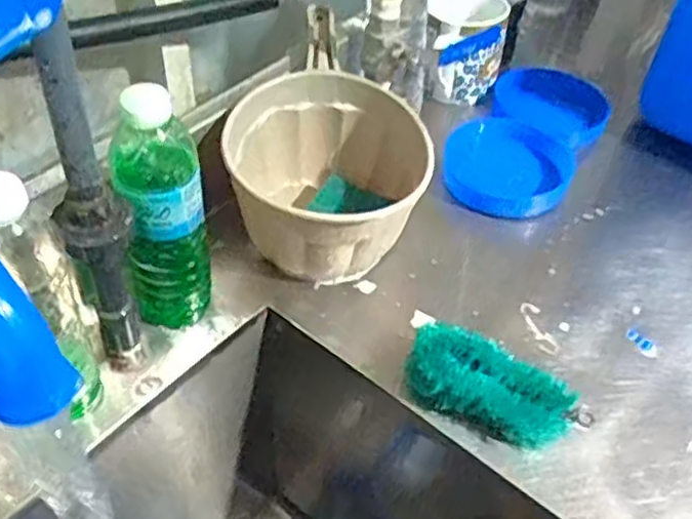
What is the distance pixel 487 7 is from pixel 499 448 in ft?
1.680

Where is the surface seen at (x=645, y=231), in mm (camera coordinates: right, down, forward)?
(279, -26, 699)

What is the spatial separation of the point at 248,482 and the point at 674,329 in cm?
49.3

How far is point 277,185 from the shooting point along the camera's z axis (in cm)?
69.5

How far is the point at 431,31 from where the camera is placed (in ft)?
2.509

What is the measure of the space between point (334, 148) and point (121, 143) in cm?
26.6

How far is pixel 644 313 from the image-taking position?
2.071 ft

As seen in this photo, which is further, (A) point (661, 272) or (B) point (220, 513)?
(B) point (220, 513)

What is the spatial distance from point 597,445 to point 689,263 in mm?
226

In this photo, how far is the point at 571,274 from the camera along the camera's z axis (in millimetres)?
654

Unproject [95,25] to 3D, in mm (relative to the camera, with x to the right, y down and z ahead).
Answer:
(-198, -185, 574)

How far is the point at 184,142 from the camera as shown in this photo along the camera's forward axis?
1.614 ft

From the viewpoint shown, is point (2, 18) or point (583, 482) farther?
point (583, 482)

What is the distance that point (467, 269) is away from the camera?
652 millimetres

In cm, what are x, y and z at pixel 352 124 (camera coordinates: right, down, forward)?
(0.6, -12.4, 67.7)

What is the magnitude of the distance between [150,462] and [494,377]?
0.463 meters

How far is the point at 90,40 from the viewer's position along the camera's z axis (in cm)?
58.2

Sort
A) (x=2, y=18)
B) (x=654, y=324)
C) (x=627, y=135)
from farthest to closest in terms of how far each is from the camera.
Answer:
(x=627, y=135) > (x=654, y=324) > (x=2, y=18)

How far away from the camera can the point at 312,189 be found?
2.322 ft

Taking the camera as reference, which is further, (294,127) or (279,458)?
(279,458)

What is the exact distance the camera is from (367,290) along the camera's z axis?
63.4 centimetres

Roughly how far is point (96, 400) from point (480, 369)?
0.290 meters

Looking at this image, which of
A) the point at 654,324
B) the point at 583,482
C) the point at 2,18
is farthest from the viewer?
the point at 654,324
